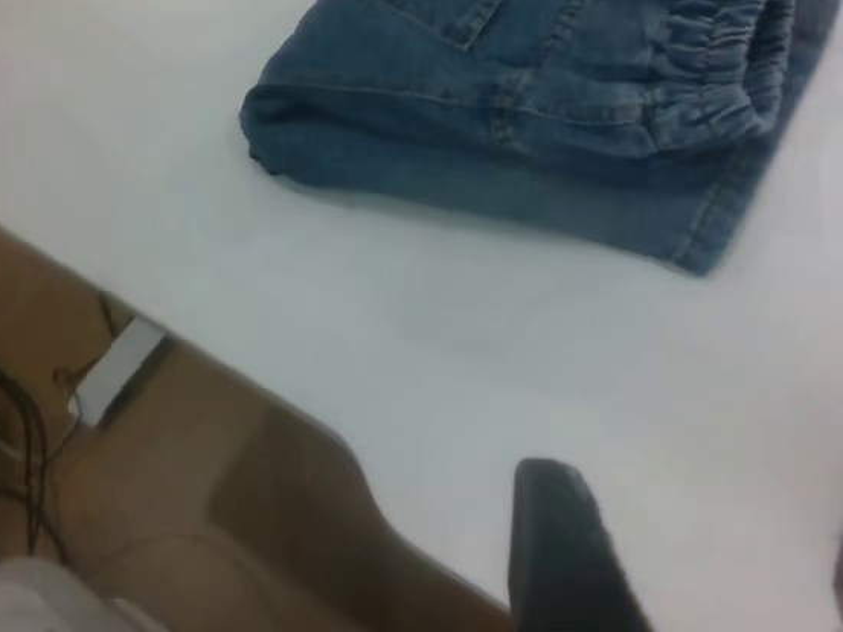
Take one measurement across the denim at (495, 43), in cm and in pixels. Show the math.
Physical size ≈ 25.6 cm
Edge pixels: (316, 3), (792, 111)
Apparent size = √((792 − 316)² + (111 − 3)²) = 488 px
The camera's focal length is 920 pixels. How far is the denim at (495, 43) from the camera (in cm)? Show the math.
Depth = focal length × physical size ÷ apparent size = 920 × 25.6 ÷ 488 = 48.3 cm
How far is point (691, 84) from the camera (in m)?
0.434
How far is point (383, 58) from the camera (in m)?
0.486
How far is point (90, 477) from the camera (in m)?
1.429
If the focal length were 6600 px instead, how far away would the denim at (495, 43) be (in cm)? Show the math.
Depth = focal length × physical size ÷ apparent size = 6600 × 25.6 ÷ 488 = 346.2 cm
